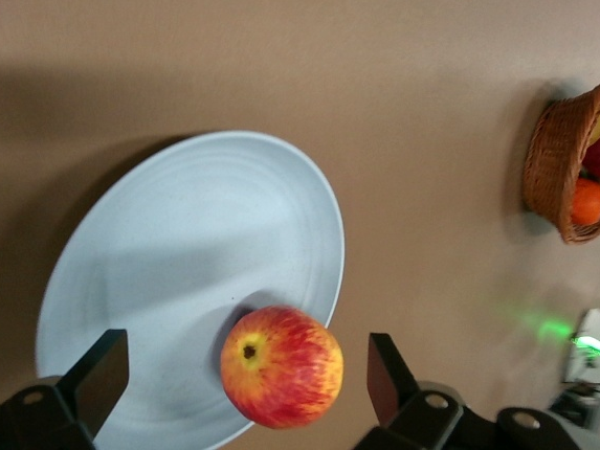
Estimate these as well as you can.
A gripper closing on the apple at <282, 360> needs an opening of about 7.4 cm.
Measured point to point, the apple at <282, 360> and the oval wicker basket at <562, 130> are 50.6 cm apart.
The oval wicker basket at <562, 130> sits 52.3 cm from the camera.
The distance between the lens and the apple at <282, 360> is 23.1 cm.
